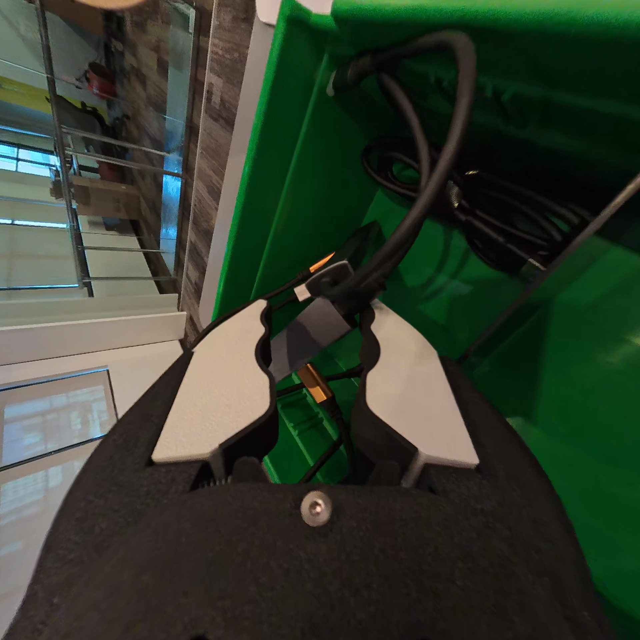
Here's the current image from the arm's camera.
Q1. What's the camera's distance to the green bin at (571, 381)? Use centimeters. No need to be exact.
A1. 13 cm.

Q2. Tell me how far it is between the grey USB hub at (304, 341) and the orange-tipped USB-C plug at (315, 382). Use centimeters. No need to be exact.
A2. 3 cm.

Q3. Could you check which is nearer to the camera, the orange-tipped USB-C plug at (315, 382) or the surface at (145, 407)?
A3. The surface at (145, 407).

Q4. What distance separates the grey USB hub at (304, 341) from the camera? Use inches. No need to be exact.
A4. 5 in.

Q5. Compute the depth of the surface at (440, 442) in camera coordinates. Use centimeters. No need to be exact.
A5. 6 cm.

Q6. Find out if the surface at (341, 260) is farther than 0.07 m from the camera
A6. Yep.

